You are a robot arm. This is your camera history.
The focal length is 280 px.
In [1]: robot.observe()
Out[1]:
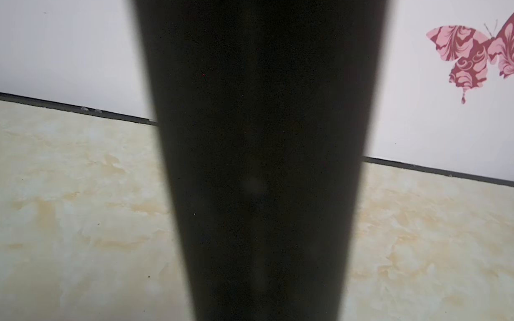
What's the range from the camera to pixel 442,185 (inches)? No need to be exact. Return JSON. {"estimate_in": 19}
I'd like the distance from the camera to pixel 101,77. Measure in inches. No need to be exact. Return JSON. {"estimate_in": 20}
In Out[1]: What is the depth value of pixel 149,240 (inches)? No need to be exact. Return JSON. {"estimate_in": 13}
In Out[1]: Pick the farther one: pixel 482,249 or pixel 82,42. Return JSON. {"estimate": "pixel 82,42"}
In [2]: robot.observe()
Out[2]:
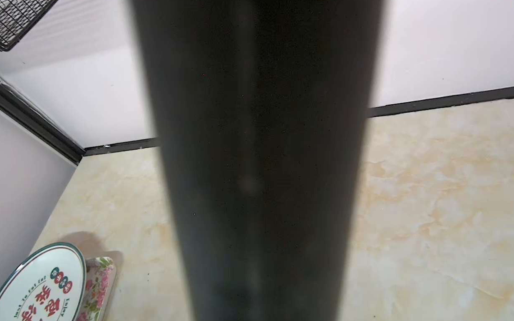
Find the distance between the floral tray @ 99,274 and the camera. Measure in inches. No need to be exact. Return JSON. {"estimate_in": 20}
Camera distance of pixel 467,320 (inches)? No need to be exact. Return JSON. {"estimate_in": 12}
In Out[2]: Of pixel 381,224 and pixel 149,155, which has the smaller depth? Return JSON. {"estimate": "pixel 381,224"}
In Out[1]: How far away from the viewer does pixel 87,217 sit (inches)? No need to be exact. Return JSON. {"estimate_in": 14}
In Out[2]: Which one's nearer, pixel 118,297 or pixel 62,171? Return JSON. {"estimate": "pixel 118,297"}
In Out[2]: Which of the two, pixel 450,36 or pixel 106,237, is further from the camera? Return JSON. {"estimate": "pixel 106,237"}
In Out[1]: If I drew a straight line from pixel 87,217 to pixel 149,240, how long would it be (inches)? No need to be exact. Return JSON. {"estimate_in": 3}
